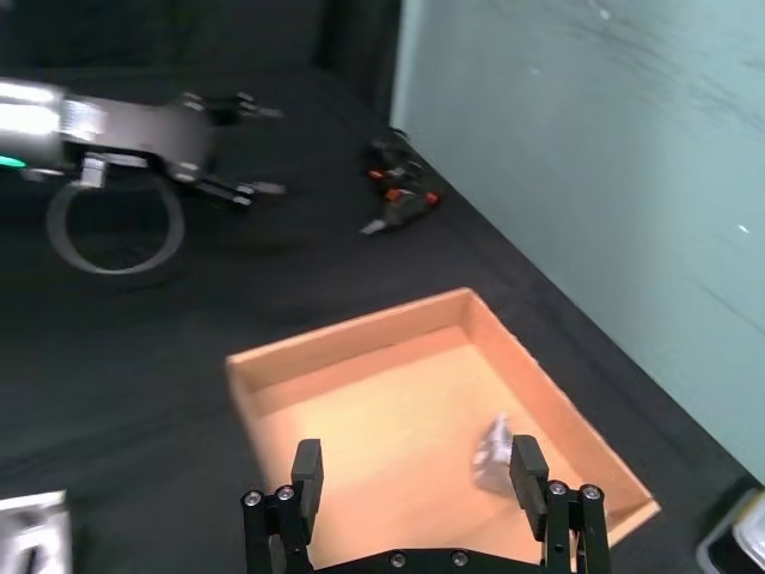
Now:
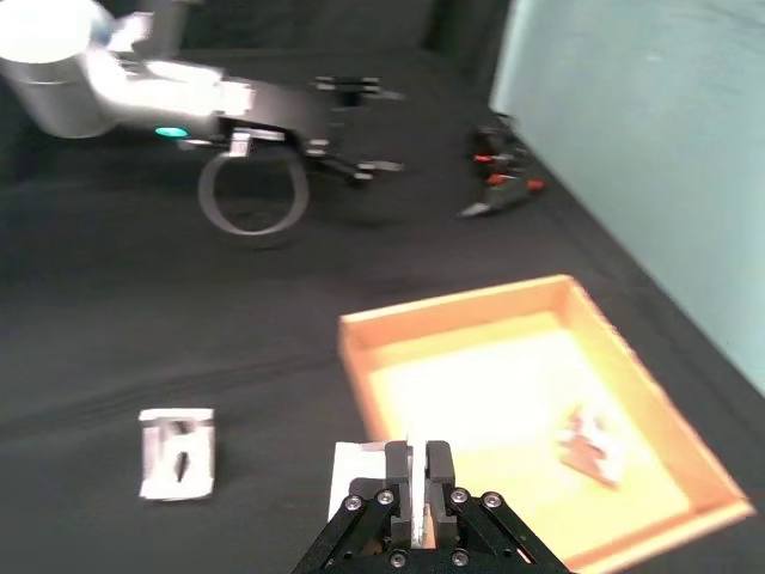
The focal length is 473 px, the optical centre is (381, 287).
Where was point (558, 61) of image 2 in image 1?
[450, 76]
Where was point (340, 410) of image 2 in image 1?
[231, 466]
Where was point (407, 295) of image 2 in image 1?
[304, 325]
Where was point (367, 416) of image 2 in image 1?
[264, 467]
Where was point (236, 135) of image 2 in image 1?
[87, 162]
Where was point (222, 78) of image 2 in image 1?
[64, 97]
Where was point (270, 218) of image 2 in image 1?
[144, 253]
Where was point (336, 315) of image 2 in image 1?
[223, 355]
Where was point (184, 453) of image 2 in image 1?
[32, 550]
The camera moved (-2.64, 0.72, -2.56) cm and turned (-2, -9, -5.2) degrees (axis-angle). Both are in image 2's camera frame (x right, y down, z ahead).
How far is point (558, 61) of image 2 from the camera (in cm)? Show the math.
In image 1: (450, 76)
Lens distortion: small
With the camera's turn undone = (450, 76) rotated by (2, 9, 5.2) degrees = (551, 58)
Shift in x = 551 − 558 = -7 px, too small to triangulate
Depth ≈ 92.9 cm
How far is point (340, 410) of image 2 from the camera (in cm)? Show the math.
In image 1: (231, 466)
Lens distortion: small
With the camera's turn undone = (231, 466) rotated by (2, 9, 5.2) degrees = (297, 431)
Shift in x = 297 − 340 = -43 px
Pixels from centre = 297 − 381 = -84 px
Depth = (focal length × move right − pixels from centre × move ahead) / shift = (473 × (-2.64) − (-84) × (-2.56)) / (-43) = (-1248.72 − 215.04) / (-43) = -1463.76 / (-43) = 34.0 cm
